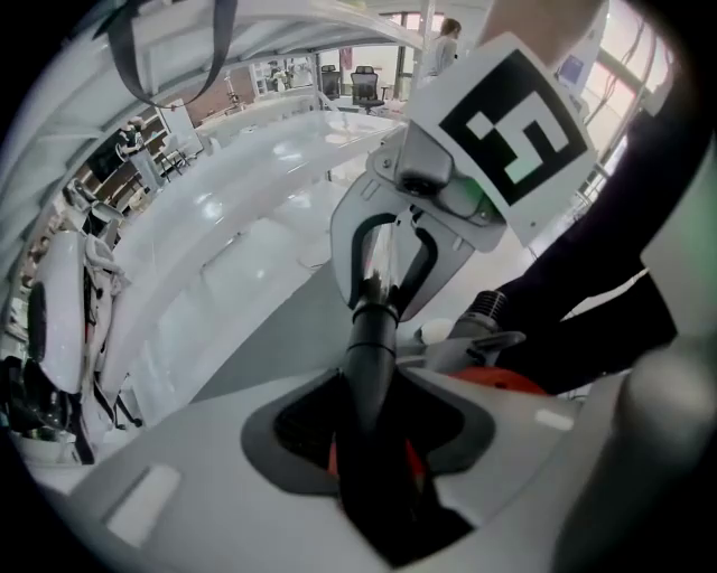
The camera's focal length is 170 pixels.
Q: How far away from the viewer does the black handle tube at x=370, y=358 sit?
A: 4in
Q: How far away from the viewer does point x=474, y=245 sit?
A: 4in
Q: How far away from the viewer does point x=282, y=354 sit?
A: 19in
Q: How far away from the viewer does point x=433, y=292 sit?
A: 5in
